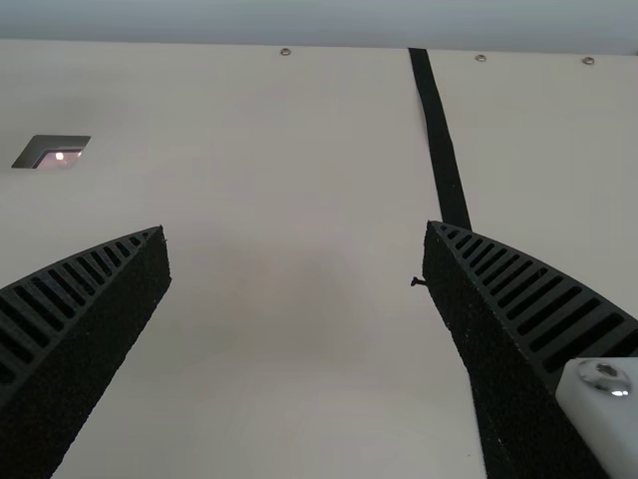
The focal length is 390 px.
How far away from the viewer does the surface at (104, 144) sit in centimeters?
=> 41.2 centimetres.
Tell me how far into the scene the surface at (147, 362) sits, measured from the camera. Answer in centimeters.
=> 27.5 centimetres.
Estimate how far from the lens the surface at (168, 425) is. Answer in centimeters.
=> 25.1 centimetres.
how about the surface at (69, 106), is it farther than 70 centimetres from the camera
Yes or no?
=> No.
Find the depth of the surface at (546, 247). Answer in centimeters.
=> 33.4 centimetres.
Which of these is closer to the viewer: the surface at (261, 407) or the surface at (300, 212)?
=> The surface at (261, 407).
